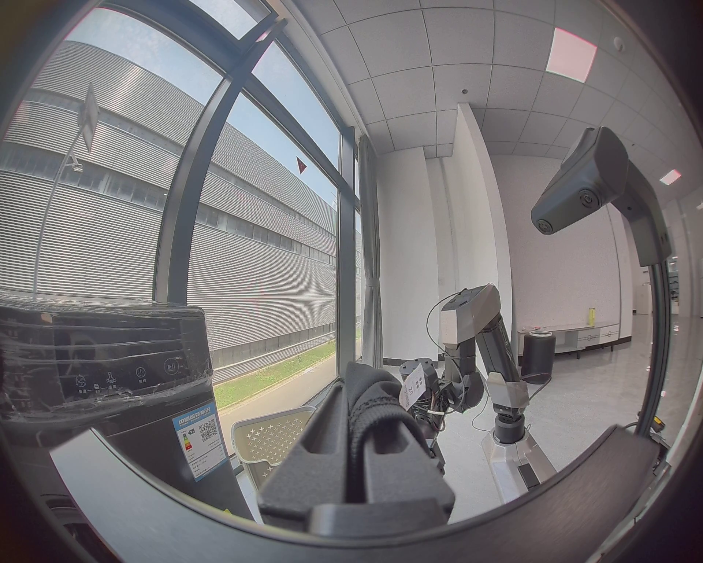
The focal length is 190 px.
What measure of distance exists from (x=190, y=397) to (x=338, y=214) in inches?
72.84

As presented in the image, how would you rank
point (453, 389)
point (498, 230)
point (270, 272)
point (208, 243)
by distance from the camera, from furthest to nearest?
point (498, 230), point (270, 272), point (208, 243), point (453, 389)

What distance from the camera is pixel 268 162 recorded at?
0.96m

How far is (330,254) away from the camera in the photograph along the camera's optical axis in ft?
5.54

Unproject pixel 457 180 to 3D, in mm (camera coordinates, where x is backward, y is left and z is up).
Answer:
(-2278, -1498, 1429)

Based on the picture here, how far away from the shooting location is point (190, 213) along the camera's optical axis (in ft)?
1.60

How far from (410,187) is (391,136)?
744 mm

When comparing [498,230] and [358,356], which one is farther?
[358,356]

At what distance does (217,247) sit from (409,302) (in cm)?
202.5

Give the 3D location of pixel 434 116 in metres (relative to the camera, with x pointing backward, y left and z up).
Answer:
(-1.710, -0.994, 1.980)

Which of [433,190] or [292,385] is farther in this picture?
[433,190]

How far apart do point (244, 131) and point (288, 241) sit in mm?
693

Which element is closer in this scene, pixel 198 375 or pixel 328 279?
pixel 198 375

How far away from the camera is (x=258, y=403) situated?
2.632ft

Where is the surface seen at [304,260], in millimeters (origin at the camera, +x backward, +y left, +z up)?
(-1296, 322, 145)

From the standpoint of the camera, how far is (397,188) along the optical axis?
232.8 cm

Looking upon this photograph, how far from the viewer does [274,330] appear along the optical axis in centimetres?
97.4

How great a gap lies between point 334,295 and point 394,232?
1.18m

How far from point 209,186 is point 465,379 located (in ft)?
3.44

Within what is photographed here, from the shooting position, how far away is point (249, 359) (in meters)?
0.80

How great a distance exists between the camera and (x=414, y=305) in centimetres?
220.2

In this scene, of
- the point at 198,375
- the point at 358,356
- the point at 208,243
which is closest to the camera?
the point at 198,375

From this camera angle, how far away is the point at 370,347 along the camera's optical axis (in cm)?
206.2
